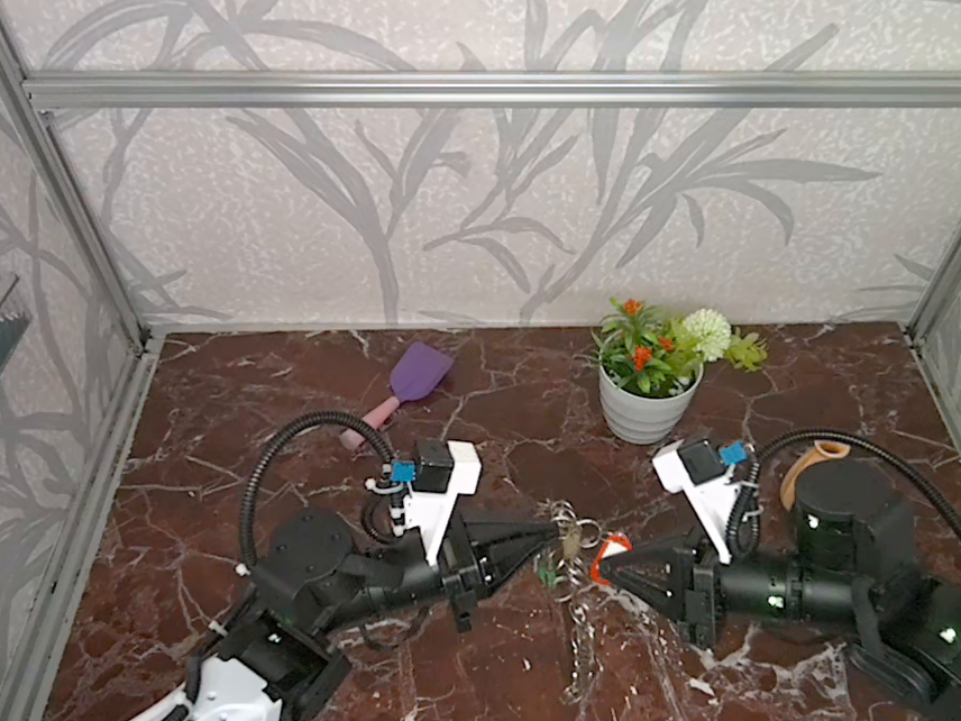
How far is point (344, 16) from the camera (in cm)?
91.6
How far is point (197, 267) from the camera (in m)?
1.182
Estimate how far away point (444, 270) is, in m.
1.201
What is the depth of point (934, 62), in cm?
96.1
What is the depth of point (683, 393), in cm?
103.2
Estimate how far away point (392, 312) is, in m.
1.257
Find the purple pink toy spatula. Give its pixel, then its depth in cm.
(419, 370), 117.5 cm
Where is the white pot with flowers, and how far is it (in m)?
(649, 370), 0.993 m
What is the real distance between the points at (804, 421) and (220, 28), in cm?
88.0
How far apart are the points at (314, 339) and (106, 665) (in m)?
0.517
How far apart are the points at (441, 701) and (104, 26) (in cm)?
83.3
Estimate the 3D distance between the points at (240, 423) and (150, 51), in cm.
47.1
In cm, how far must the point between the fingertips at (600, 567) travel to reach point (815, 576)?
16.5
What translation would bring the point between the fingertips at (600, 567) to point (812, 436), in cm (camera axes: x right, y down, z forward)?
15.0, -10.8, -5.3
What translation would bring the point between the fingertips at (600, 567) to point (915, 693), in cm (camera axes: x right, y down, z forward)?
17.3, 4.6, -15.9
